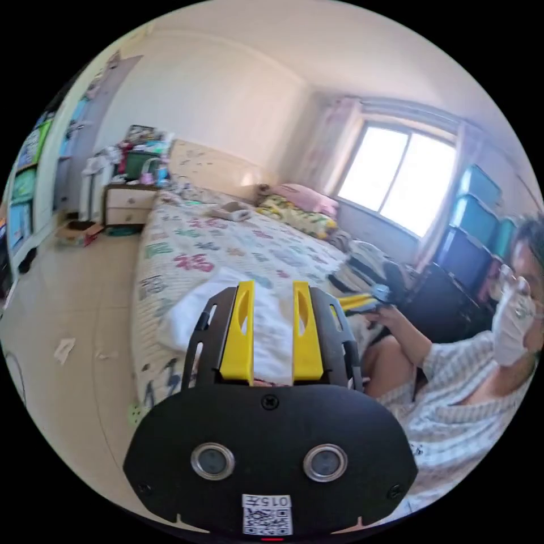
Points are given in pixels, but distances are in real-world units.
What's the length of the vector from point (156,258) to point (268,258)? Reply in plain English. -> ~44.0 cm
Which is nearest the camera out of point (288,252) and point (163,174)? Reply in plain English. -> Should be point (288,252).
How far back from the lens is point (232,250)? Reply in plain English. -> 62.4 cm or so.
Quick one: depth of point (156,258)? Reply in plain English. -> 40.1 cm.
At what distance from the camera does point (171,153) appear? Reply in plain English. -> 146.1 cm.
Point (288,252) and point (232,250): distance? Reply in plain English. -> The distance is about 35.3 cm.
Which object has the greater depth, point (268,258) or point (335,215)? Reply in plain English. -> Point (335,215) is deeper.
